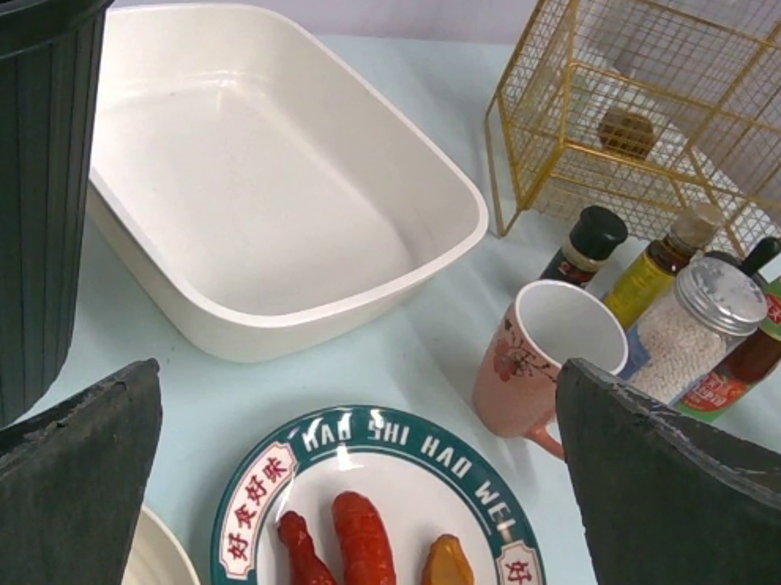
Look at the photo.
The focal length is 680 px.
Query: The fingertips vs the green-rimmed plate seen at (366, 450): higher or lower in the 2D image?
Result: higher
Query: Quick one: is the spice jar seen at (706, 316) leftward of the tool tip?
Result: no
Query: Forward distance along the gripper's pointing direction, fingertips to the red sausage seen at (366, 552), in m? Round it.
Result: 0.05 metres
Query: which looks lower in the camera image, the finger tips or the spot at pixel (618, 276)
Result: the finger tips
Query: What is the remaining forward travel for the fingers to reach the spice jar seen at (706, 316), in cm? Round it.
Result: 19 centimetres
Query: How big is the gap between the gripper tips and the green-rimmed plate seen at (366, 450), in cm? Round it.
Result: 31 centimetres
